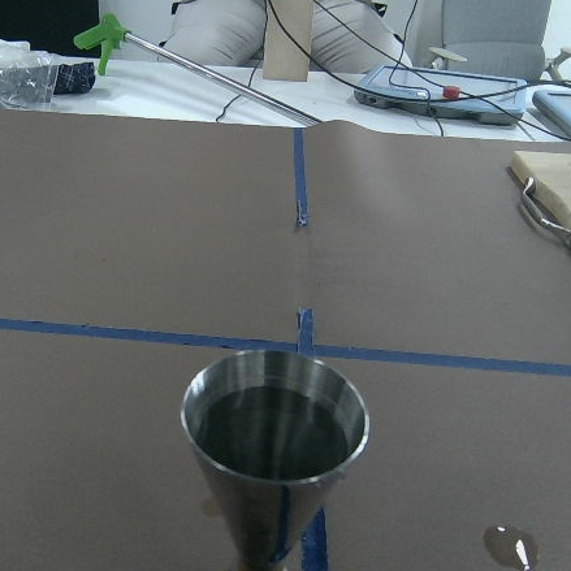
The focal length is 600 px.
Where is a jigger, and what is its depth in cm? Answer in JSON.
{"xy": [276, 424], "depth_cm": 18.1}
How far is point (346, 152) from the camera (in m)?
0.637
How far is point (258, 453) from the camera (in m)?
0.185
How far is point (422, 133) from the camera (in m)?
1.015
